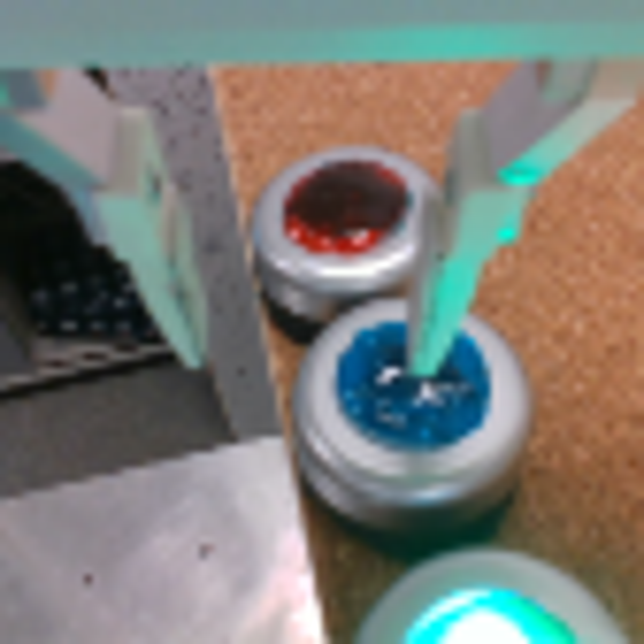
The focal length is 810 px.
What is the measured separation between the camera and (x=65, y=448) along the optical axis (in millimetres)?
1684

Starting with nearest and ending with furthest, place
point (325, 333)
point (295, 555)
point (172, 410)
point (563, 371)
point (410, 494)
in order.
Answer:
1. point (410, 494)
2. point (325, 333)
3. point (563, 371)
4. point (295, 555)
5. point (172, 410)

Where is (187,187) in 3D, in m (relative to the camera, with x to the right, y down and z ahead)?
(-0.199, -0.190, 1.132)

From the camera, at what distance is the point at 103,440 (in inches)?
66.40

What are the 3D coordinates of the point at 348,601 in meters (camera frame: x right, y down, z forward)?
(0.005, 0.079, 0.228)

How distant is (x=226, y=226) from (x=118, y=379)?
28.02 inches

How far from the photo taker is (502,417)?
21.8 centimetres

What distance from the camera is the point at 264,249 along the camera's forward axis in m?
0.265

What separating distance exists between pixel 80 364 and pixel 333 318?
1.544 metres

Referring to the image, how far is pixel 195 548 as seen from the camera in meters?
0.683

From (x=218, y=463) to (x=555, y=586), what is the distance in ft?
1.856

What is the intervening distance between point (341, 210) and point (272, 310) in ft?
0.152

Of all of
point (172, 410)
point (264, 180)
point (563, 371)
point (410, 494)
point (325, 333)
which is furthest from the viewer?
point (172, 410)

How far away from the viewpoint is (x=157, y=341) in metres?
1.698

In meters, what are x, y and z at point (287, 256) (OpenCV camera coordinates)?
(-0.014, -0.022, 0.261)

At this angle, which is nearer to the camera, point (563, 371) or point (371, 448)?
point (371, 448)

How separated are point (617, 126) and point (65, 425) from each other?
156.4 cm

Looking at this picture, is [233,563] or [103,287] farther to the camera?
[103,287]

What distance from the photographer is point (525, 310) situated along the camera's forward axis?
0.930 ft

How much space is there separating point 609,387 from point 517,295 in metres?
0.047

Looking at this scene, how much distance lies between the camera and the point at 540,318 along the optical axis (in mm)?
281

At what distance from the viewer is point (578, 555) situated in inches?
8.99
